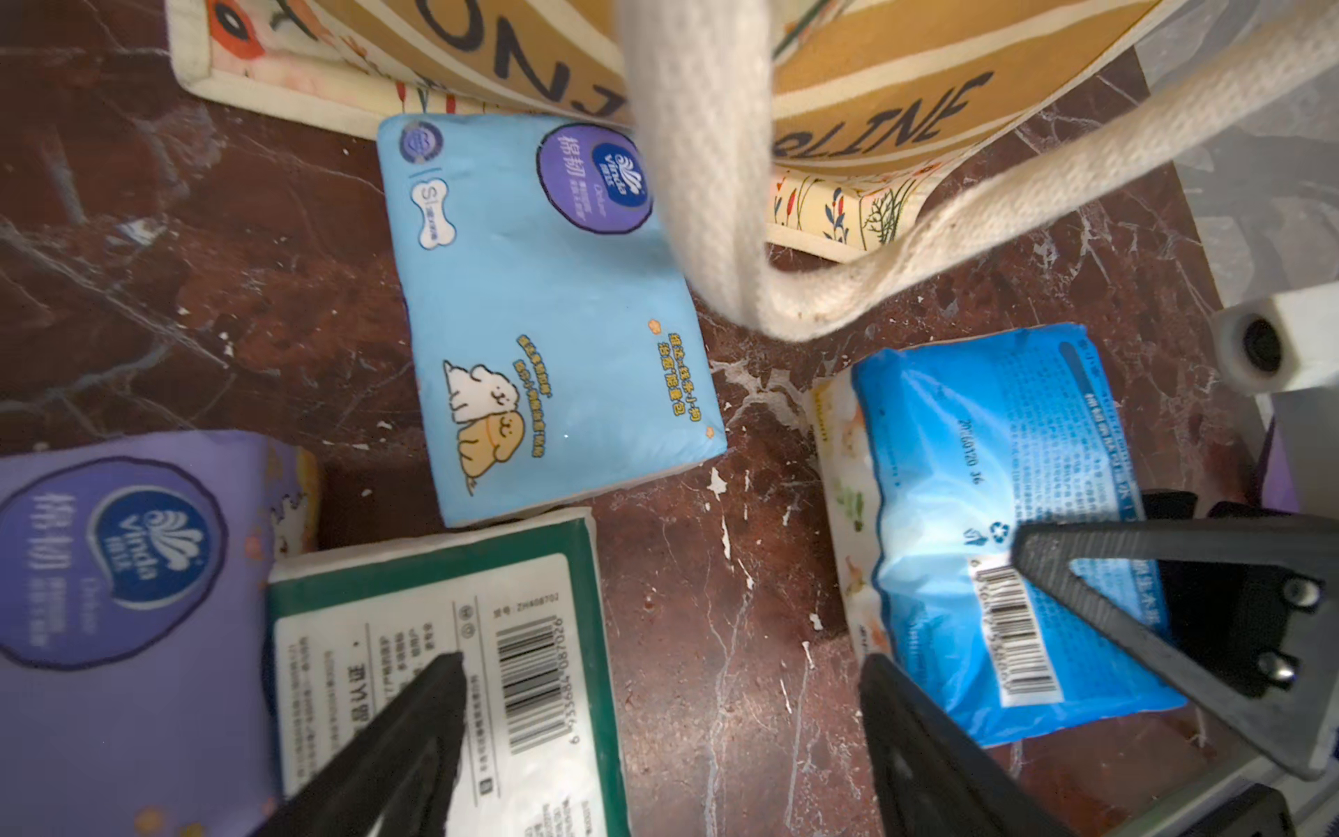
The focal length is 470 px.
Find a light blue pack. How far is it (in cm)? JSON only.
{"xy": [551, 312], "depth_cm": 15.9}
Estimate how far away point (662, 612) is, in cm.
21.2
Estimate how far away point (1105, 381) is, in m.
0.17
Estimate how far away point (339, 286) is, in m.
0.20
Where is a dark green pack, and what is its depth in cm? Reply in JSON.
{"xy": [525, 606], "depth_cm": 14.1}
